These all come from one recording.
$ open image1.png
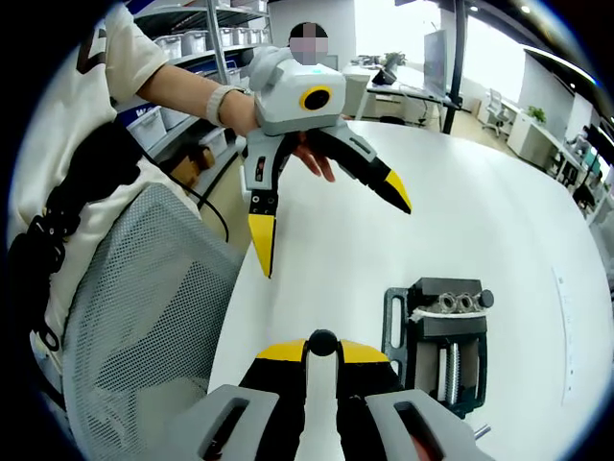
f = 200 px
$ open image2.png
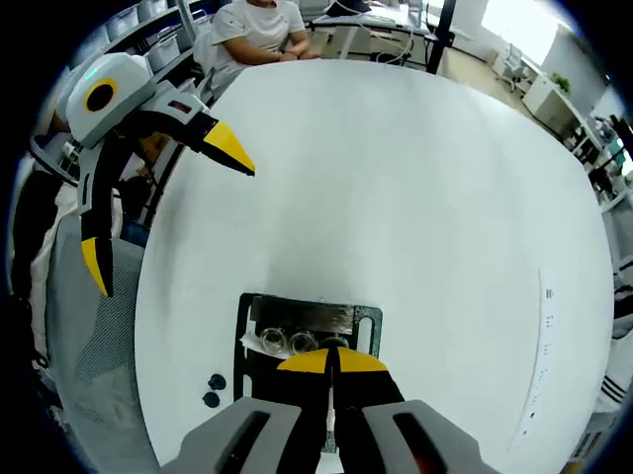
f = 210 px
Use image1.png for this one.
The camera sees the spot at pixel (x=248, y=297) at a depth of 9.2 inches.
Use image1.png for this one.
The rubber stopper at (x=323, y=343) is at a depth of 4.6 inches.
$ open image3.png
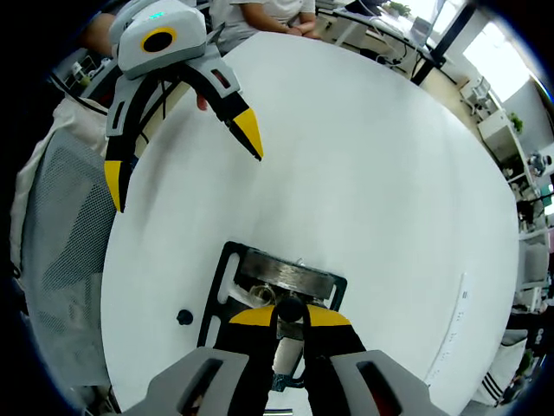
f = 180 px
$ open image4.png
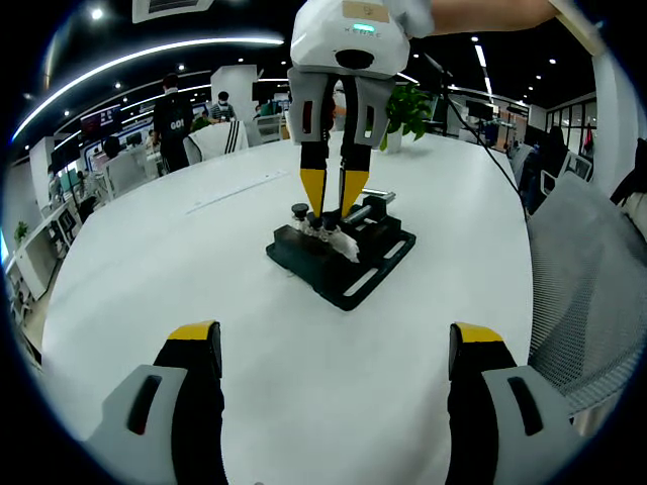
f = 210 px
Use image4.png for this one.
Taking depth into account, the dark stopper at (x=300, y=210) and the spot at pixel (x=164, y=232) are 12.1 inches apart.
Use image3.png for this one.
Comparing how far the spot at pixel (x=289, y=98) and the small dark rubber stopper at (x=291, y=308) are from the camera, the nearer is the small dark rubber stopper at (x=291, y=308).
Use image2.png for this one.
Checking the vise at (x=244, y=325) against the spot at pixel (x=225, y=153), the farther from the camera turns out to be the vise at (x=244, y=325).
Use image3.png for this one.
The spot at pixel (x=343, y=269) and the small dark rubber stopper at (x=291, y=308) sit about 4.0 inches from each other.
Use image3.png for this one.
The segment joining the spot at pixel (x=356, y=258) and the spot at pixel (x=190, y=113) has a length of 12.2 inches.
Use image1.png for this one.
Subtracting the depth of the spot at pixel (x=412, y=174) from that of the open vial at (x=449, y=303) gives -7.5 inches.
